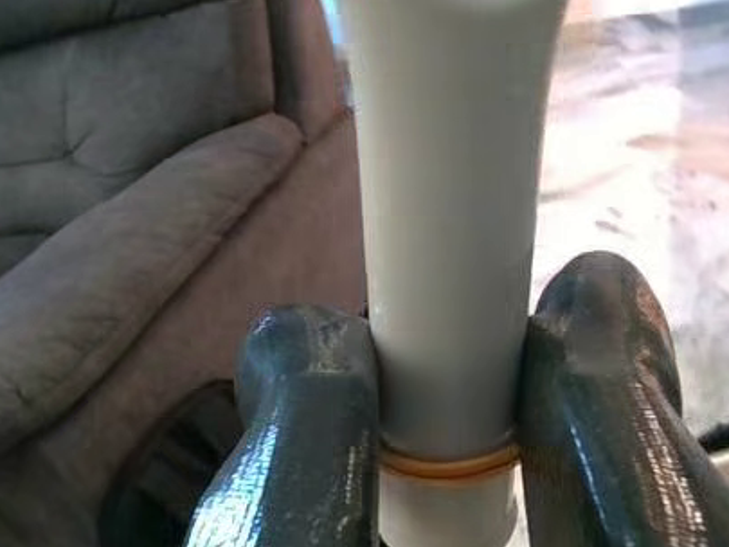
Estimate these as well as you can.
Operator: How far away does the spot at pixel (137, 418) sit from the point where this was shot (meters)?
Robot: The spot at pixel (137, 418) sits about 0.845 m away.
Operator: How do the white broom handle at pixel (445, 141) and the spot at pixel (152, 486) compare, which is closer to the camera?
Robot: I'd say the white broom handle at pixel (445, 141).
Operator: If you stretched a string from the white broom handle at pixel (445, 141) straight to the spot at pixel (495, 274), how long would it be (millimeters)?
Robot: Looks like 18 mm.
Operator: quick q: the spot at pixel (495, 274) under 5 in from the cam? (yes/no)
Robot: Yes.
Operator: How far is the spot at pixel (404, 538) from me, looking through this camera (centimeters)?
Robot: It's roughly 10.7 cm from the lens.
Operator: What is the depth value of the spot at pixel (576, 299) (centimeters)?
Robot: That's 9.6 cm.
